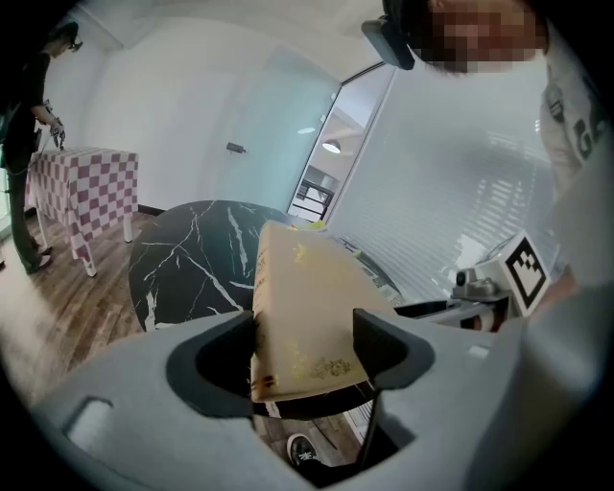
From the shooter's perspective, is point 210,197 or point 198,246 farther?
point 210,197

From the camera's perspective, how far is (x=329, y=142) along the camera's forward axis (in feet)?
7.80

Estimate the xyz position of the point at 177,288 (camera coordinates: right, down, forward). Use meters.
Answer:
(-0.183, 0.066, 0.160)

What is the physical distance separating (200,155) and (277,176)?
2.925 feet

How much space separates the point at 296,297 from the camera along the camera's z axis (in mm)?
103

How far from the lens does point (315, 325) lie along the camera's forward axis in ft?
0.30

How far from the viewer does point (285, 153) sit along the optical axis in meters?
1.51

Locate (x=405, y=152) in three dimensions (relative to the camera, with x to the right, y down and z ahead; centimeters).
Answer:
(51.1, -46.0, 58.3)

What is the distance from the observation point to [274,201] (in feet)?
5.70

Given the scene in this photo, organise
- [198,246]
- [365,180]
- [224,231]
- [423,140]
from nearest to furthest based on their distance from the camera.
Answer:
[198,246] < [224,231] < [423,140] < [365,180]

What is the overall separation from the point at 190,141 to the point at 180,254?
1.69 meters

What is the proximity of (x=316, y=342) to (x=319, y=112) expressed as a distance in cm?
211.1

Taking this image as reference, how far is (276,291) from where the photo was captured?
101 mm

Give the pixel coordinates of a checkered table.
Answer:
[87, 187]

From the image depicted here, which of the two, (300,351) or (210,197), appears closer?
(300,351)

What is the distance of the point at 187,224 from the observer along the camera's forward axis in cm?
30.0

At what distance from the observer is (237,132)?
1.21 meters

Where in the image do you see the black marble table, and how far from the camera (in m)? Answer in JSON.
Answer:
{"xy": [183, 260], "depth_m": 0.208}

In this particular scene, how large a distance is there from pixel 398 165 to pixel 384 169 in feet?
0.28

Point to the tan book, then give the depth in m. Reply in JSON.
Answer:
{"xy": [302, 308], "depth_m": 0.098}
